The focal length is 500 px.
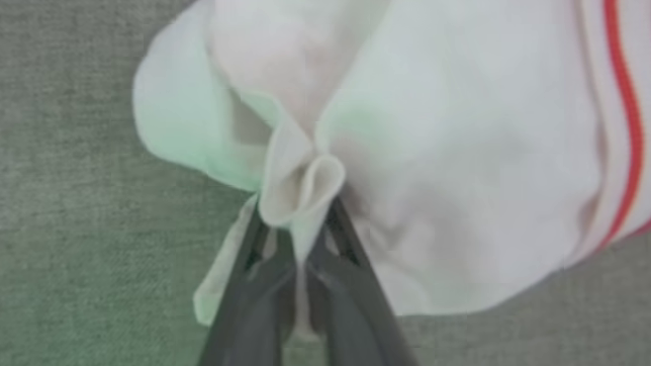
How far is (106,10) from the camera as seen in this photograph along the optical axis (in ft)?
0.323

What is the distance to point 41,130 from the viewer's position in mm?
98

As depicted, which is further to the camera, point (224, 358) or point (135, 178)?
point (135, 178)

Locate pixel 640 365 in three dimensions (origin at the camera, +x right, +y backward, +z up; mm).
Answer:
(70, -119, -41)

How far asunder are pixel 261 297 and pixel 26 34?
7.4 centimetres

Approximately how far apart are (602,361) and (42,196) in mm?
125

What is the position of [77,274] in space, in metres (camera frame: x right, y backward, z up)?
(-0.050, -0.101, -0.018)

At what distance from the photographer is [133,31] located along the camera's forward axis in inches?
3.92

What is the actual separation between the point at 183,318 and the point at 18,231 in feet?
0.122

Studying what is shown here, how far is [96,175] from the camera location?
0.100 metres

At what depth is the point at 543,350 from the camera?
116 millimetres

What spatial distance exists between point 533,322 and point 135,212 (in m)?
0.088

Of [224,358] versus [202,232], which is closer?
[224,358]

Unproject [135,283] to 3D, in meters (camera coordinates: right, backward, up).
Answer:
(-0.038, -0.102, -0.020)

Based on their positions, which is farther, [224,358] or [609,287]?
[609,287]

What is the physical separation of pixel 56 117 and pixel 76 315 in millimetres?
40

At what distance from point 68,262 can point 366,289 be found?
0.207ft

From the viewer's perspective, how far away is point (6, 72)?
96mm

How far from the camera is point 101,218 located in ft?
0.331

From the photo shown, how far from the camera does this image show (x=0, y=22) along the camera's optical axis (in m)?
0.095

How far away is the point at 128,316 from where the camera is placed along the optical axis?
0.102 meters
